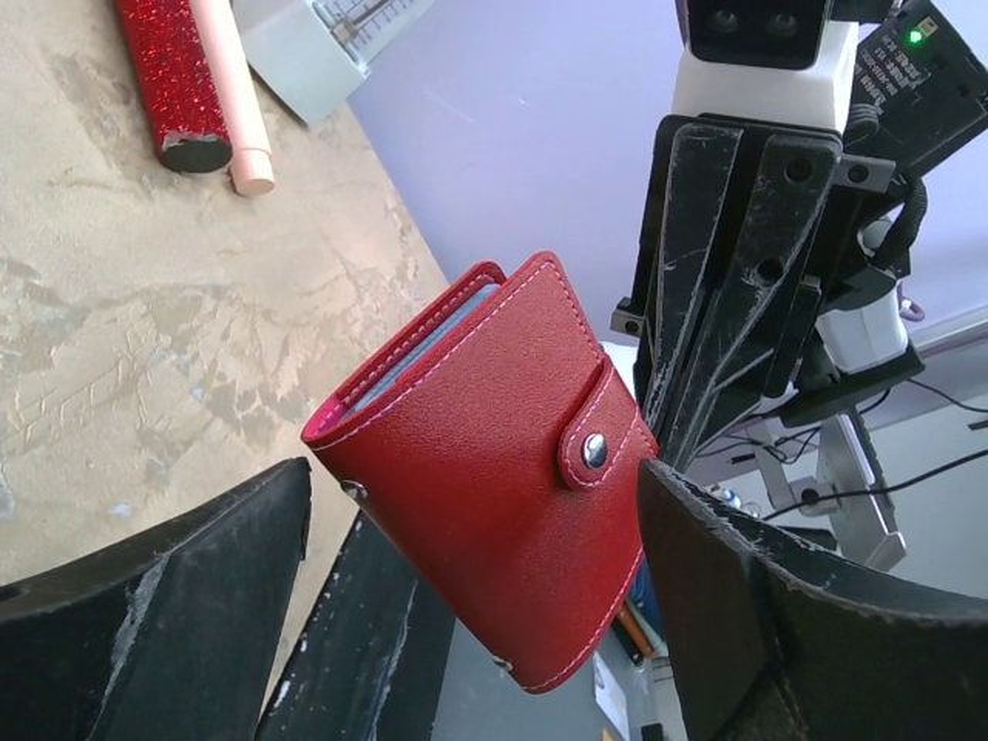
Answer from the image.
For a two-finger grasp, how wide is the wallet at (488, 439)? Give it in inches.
4.0
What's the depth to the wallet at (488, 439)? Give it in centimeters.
14.7
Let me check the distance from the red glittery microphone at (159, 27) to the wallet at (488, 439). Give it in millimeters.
344
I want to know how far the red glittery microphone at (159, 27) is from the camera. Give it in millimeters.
337
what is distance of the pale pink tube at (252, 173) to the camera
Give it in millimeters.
385
